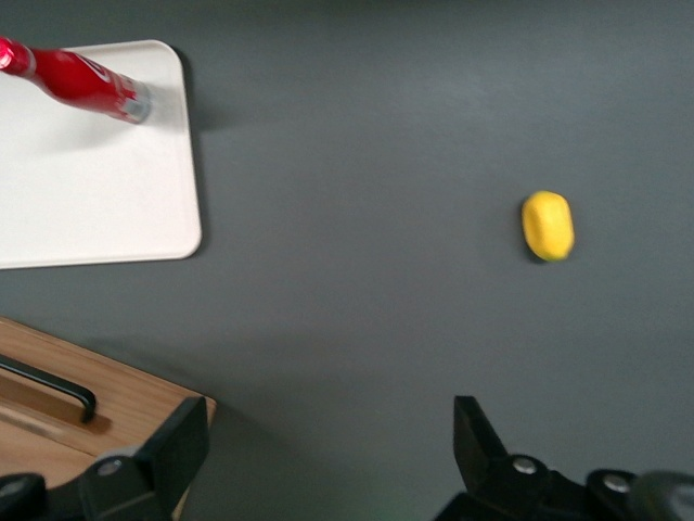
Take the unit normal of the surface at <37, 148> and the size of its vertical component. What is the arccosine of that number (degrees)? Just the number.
0
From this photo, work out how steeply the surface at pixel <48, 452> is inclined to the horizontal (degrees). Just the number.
14
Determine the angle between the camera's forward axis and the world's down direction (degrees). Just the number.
9
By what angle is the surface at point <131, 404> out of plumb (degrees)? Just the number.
4
